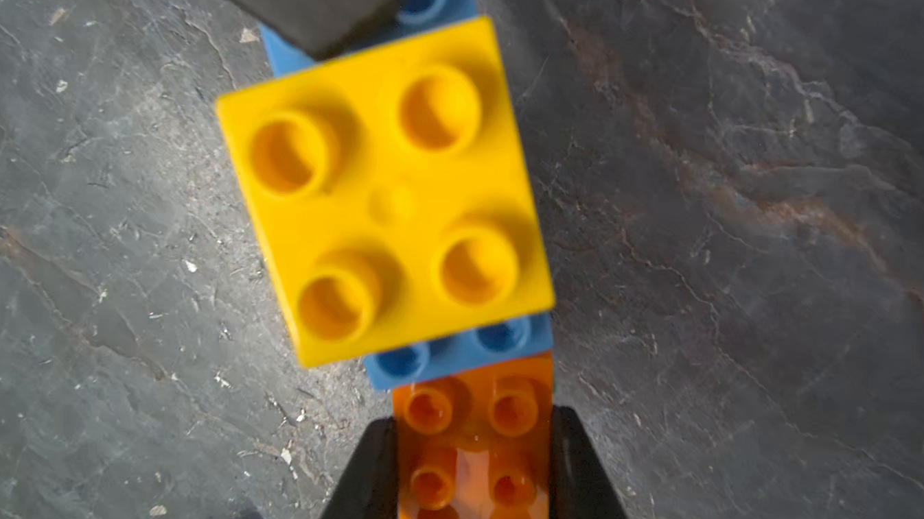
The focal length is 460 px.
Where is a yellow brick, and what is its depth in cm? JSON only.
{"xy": [373, 146], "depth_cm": 5.0}
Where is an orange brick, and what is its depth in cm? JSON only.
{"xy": [474, 420], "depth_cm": 9.0}
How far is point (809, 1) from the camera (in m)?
0.139
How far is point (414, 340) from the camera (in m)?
0.053
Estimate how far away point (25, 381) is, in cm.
16.9
